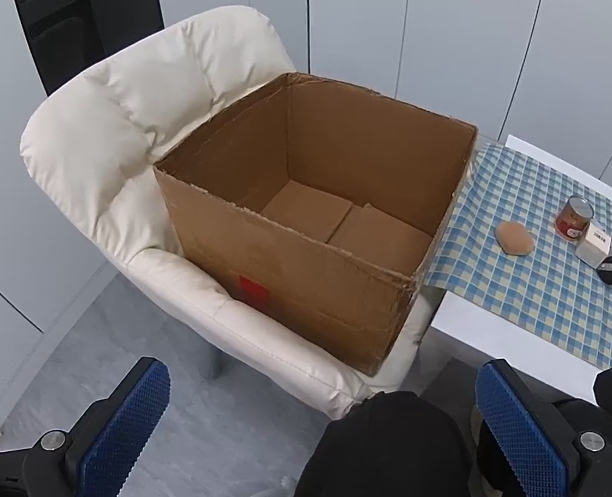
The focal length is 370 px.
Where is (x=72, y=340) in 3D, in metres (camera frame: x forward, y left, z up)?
(0.924, 0.704, -0.268)

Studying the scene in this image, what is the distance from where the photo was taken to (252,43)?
0.582m

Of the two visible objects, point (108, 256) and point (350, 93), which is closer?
point (108, 256)

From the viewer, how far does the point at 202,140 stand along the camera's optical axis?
0.430 metres

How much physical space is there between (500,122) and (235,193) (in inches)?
46.99

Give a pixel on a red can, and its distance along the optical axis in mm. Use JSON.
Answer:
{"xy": [574, 216], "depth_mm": 494}

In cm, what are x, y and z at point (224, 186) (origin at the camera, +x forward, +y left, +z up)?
(51.8, 11.7, 8.9)

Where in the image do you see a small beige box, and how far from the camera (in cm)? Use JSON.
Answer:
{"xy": [595, 243], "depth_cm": 46.5}

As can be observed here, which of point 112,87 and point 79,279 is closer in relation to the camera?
point 112,87

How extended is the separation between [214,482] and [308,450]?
234 millimetres

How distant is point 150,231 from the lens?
46.0 centimetres

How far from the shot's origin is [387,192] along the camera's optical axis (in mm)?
577

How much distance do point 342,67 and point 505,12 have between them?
0.745 meters

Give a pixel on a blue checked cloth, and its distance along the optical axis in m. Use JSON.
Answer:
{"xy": [564, 308], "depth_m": 0.446}

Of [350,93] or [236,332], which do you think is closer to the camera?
[236,332]

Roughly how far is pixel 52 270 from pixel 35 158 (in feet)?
1.999

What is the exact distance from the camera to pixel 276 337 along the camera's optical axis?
0.356 metres

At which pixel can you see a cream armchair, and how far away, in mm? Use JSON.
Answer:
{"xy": [133, 134], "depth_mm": 474}

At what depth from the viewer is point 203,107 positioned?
0.582 meters

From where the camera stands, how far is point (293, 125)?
1.887 feet

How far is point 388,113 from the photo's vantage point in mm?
477
